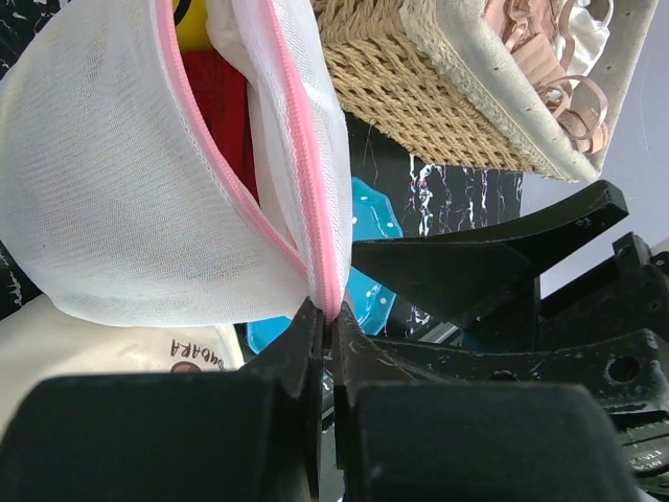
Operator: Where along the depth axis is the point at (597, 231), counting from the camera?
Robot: 16.5 cm
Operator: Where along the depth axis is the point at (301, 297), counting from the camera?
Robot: 15.1 cm
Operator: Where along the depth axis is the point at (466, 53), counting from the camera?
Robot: 20.1 cm
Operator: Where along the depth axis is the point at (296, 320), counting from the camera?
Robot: 11.9 cm
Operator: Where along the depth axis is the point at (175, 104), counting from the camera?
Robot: 12.6 cm
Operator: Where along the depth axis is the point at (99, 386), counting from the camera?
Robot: 3.4 cm
